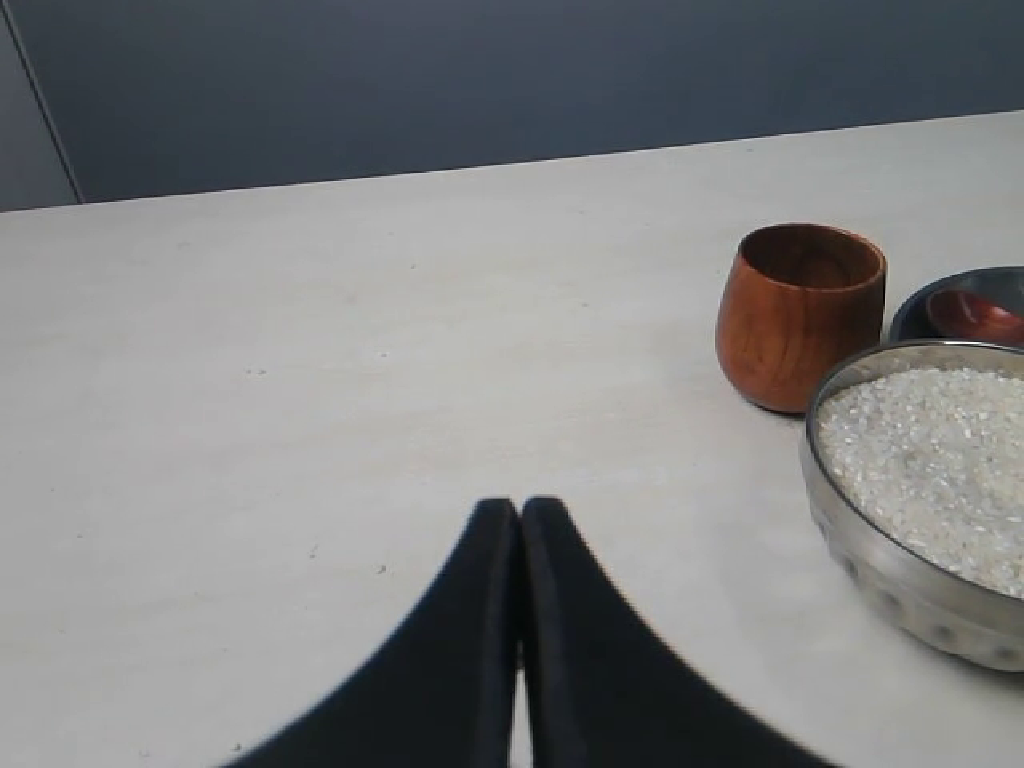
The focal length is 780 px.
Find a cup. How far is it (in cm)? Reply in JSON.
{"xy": [799, 314], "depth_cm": 35.3}
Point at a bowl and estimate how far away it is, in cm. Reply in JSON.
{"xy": [896, 567], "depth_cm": 25.0}
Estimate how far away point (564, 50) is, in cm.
90.2
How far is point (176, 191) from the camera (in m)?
0.94
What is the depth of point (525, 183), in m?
0.65
